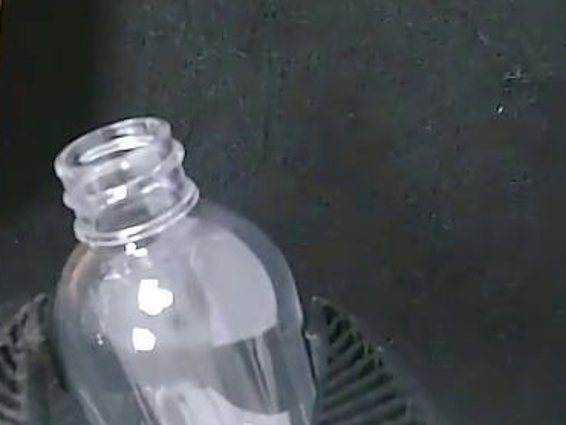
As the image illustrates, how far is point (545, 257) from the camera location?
19.4 centimetres

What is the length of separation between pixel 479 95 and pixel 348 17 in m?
0.042

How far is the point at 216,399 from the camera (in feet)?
0.405

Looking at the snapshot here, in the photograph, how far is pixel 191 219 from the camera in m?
0.125

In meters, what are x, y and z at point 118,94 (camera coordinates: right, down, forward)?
(-0.045, -0.033, 0.187)

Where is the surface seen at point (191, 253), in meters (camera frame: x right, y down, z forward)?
(-0.016, 0.007, 0.124)

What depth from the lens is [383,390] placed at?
0.353 ft

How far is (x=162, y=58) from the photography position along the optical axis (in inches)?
7.48

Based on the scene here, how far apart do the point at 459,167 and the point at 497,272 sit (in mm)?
30

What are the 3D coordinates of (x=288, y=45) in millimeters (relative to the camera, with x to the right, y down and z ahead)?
(1, -46, 194)

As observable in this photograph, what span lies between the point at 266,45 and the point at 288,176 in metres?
0.037

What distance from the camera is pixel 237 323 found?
0.409 feet

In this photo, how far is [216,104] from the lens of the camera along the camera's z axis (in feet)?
0.623

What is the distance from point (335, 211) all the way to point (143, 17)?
7.5 centimetres

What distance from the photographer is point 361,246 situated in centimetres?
18.9

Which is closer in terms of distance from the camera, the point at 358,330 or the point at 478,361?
the point at 358,330

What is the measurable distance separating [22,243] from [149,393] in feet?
0.254

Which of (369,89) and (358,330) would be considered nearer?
(358,330)

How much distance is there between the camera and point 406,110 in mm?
195

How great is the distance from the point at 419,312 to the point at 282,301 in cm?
6.7

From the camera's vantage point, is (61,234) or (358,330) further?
(61,234)
